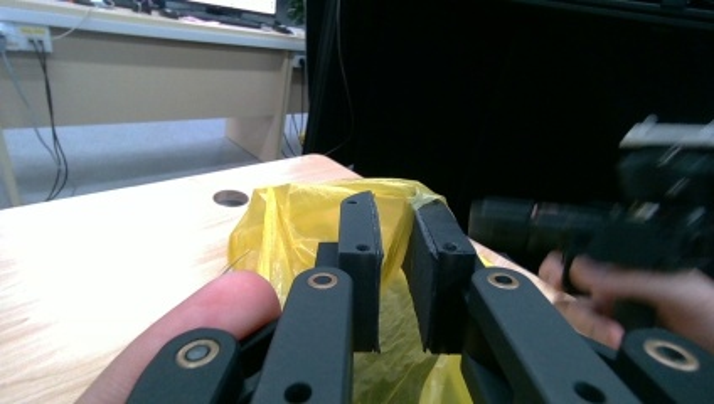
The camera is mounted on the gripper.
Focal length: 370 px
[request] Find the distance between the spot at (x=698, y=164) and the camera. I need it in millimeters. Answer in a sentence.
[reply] The spot at (x=698, y=164) sits 213 mm from the camera.
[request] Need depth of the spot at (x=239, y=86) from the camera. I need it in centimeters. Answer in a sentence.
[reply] From where the picture was taken, the spot at (x=239, y=86) is about 173.9 cm away.
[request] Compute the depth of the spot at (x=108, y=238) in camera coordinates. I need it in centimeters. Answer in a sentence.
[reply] Relative to the camera, the spot at (x=108, y=238) sits at a depth of 40.4 cm.
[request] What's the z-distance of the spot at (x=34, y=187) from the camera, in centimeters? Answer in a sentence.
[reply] The spot at (x=34, y=187) is at a depth of 145.9 cm.
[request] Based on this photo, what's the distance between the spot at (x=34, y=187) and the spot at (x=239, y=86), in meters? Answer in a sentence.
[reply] The real-world distance between the spot at (x=34, y=187) and the spot at (x=239, y=86) is approximately 0.932 m.
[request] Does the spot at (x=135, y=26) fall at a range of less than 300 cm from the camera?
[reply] Yes
